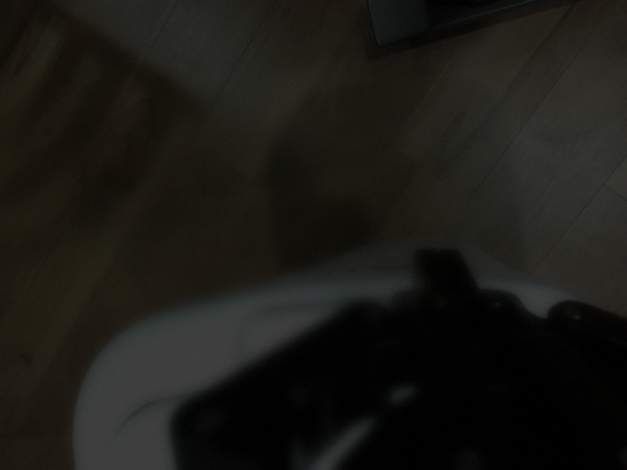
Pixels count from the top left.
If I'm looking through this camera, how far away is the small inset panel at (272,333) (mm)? Estimated at 237 mm.
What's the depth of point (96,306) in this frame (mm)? About 963 mm.
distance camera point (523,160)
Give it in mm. It's 731 mm away.
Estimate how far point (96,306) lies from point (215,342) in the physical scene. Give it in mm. I'd say 811 mm.
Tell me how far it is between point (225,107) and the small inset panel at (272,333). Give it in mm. It's about 685 mm.
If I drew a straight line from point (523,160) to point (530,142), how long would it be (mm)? About 30 mm.
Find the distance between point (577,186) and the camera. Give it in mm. Roughly 713 mm.
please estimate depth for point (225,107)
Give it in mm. 853 mm from the camera.
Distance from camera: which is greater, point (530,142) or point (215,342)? Point (530,142) is further away.
